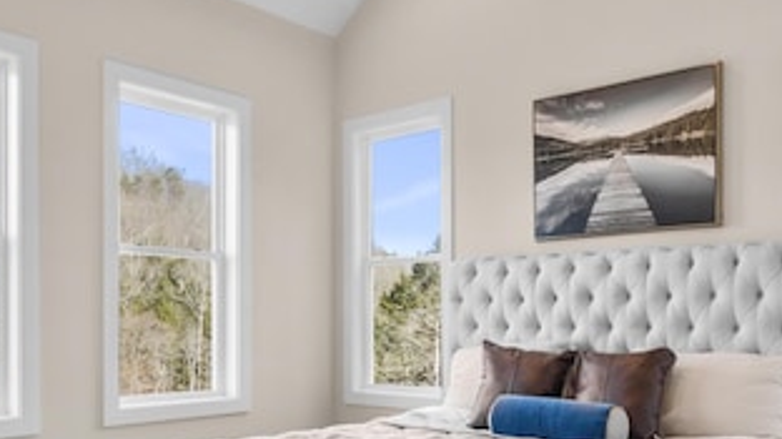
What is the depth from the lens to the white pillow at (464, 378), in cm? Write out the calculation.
Opposite edges: (477, 344), (466, 422)
Real size across the line of sight ≈ 38.8 cm
Apparent size = sqrt((477 - 466)^2 + (422 - 344)^2) = 79 px
Focal length ≈ 790 px
Distance from the camera = focal length * real size / apparent size = 790 * 38.8 / 79 = 388.0 cm
